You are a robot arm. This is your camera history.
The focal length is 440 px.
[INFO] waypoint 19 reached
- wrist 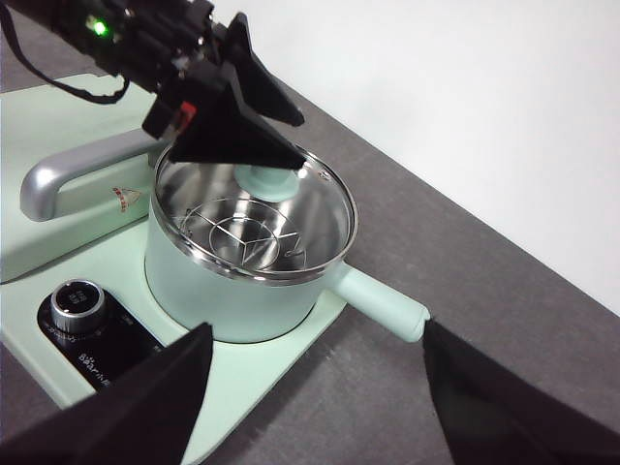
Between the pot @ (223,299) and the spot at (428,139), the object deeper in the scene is the spot at (428,139).
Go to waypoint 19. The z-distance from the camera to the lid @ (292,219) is 384 millimetres.
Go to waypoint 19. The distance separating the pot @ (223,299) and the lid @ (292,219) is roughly 112 millimetres.
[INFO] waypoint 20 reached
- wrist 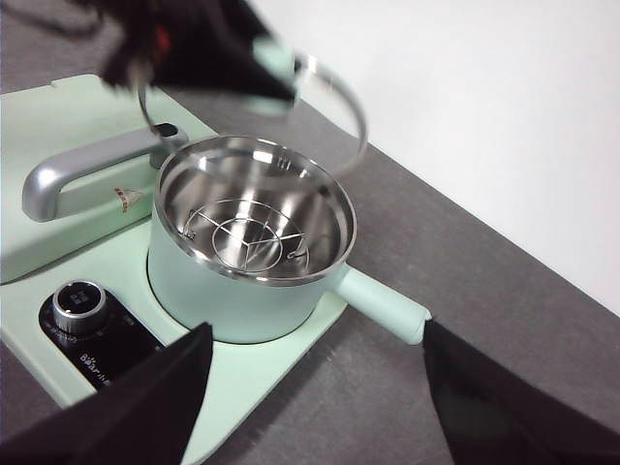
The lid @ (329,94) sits 729 millimetres from the camera.
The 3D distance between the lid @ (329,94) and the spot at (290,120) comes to 91 millimetres.
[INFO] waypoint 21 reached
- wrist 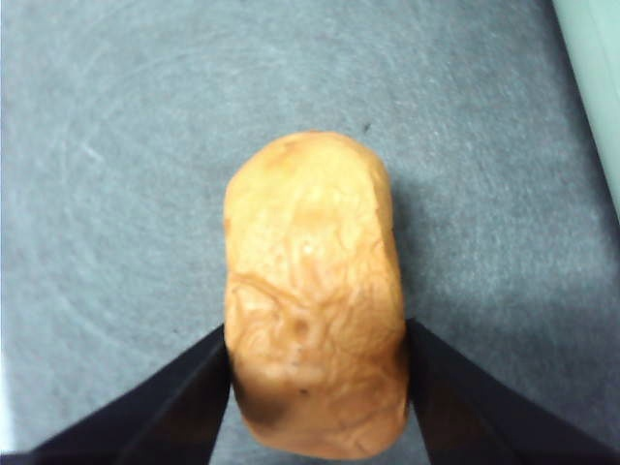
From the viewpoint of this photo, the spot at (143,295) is 151 millimetres away.
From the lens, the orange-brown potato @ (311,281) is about 97 millimetres away.
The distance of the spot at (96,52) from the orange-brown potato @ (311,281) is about 129 millimetres.
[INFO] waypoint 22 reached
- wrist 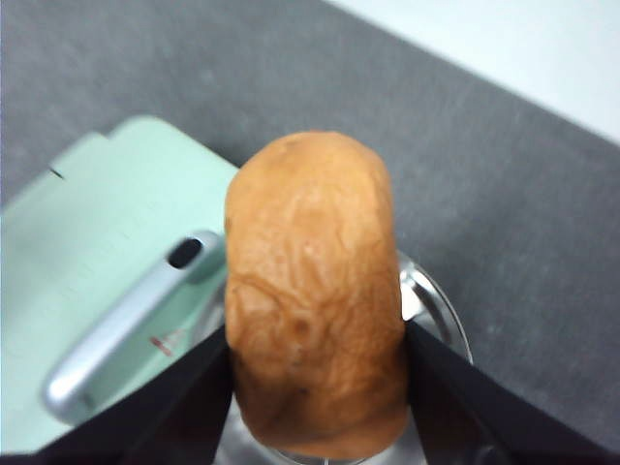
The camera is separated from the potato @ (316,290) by 99 millimetres.
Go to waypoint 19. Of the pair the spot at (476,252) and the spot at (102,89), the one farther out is the spot at (476,252).
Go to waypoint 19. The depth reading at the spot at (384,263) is 540 millimetres.
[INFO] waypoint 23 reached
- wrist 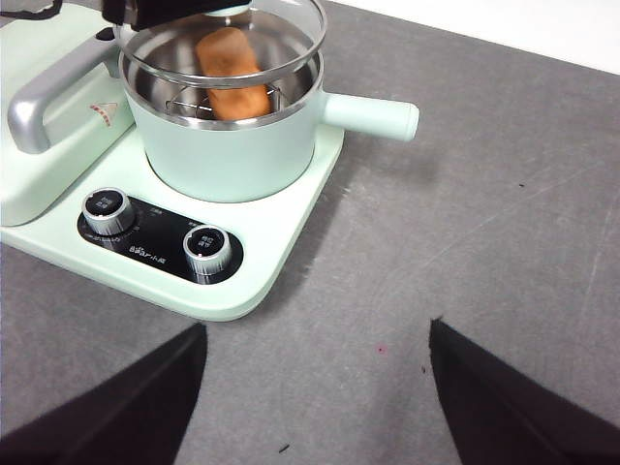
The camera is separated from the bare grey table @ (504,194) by 471 millimetres.
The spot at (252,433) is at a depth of 313 millimetres.
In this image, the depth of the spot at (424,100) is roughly 559 millimetres.
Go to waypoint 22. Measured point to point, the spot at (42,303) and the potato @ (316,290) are 271 millimetres apart.
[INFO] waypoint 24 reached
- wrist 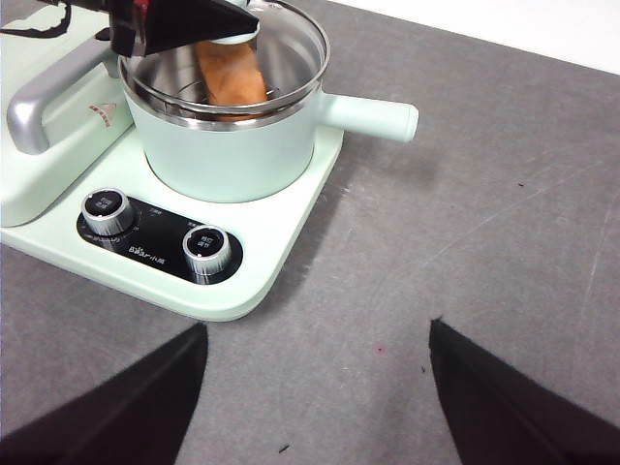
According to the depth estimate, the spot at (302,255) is 406 millimetres from the camera.
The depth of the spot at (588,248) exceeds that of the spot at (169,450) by 337 millimetres.
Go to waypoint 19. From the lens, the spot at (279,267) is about 365 millimetres away.
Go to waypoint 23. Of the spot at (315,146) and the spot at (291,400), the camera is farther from the spot at (315,146).
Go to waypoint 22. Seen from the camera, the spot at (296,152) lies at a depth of 114 millimetres.
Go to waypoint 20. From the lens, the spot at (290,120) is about 692 millimetres away.
